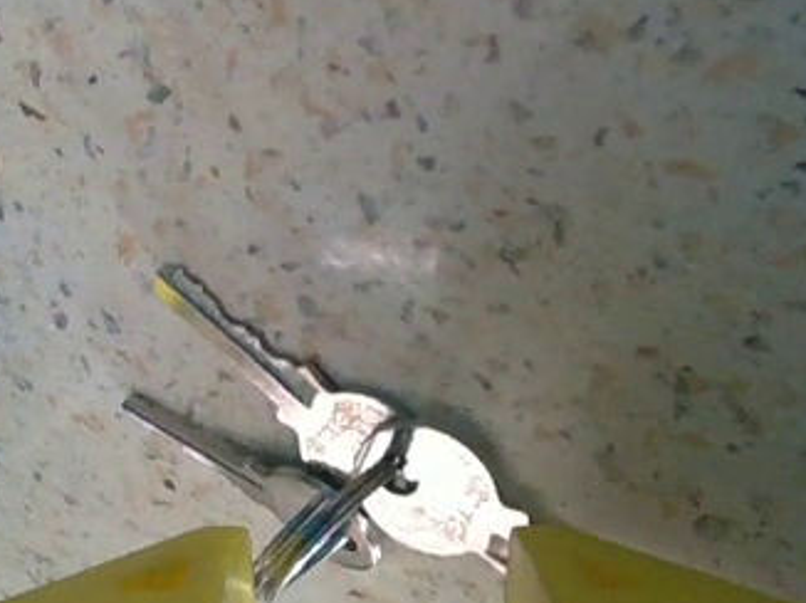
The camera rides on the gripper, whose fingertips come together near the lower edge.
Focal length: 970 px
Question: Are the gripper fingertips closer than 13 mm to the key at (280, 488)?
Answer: No.

